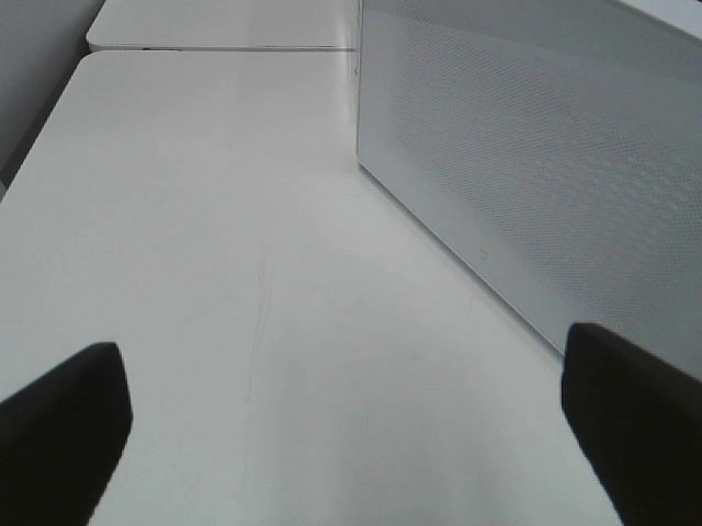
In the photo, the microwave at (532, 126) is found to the right of the gripper.
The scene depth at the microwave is 12.9 inches.
